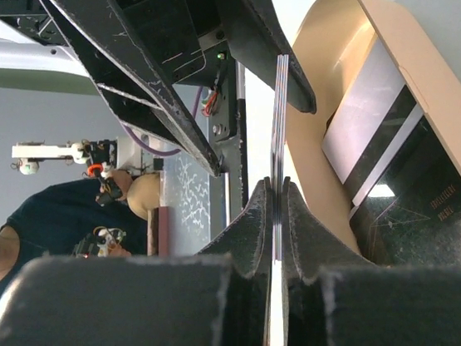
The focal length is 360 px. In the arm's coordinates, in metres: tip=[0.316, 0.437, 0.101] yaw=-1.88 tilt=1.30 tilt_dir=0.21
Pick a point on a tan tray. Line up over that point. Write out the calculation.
Tan tray: pixel (350, 17)
Going straight down, the gripper lands at: (394, 185)
Offset right in the image: about -0.032 m
Offset up in the image: about 0.102 m
Image right, in the arm's axes = (cos(yaw), sin(yaw)) = (cos(-1.88), sin(-1.88)) = (-0.304, -0.953)
Image up, in the arm's axes = (-sin(yaw), cos(yaw)) = (0.953, -0.304)
Move = offset right * image right + offset up * image up = -0.032 * (-0.304, -0.953) + 0.102 * (0.953, -0.304) = (0.107, -0.001) m
Target = tip + move = (0.316, 0.437) + (0.107, -0.001) = (0.423, 0.436) m
Distance to move = sqrt(0.107^2 + (-0.001)^2) = 0.107 m
Already lined up (within 0.02 m)? 0.107 >= 0.02, so no
